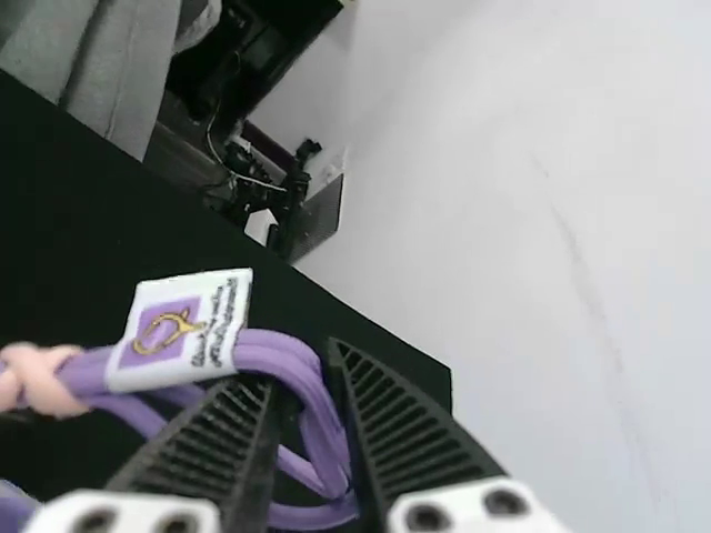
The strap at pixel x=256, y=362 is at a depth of 109 mm.
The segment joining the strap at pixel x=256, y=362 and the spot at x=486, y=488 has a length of 54 mm.
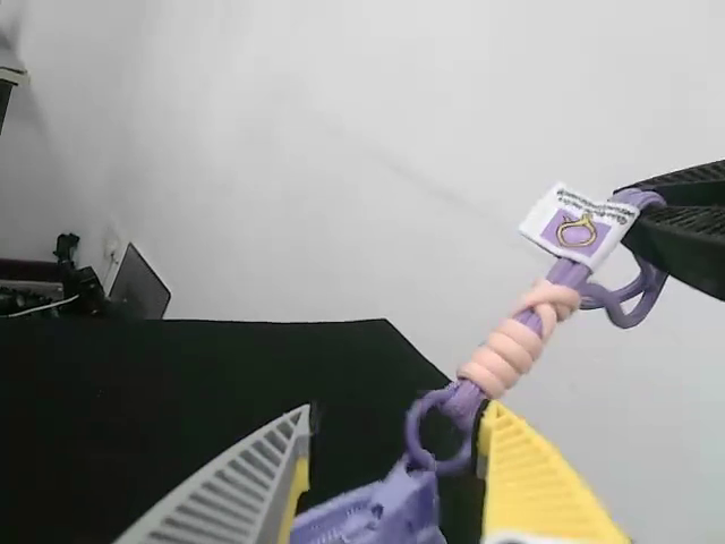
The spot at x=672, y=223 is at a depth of 163 mm.
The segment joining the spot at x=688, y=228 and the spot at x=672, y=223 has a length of 7 mm.
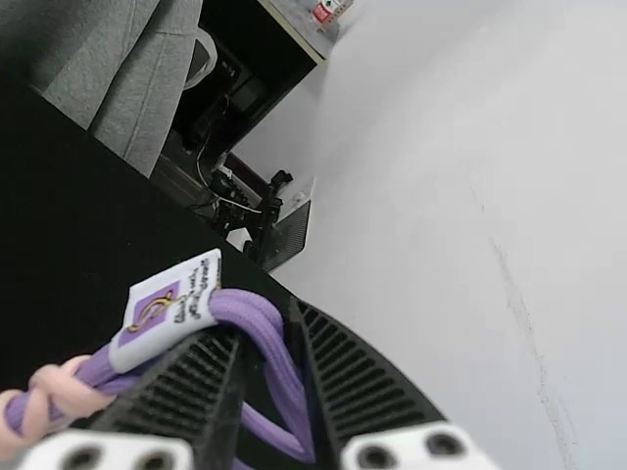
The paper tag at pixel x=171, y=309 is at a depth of 112 mm.
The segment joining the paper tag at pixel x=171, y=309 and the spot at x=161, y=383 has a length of 26 mm.
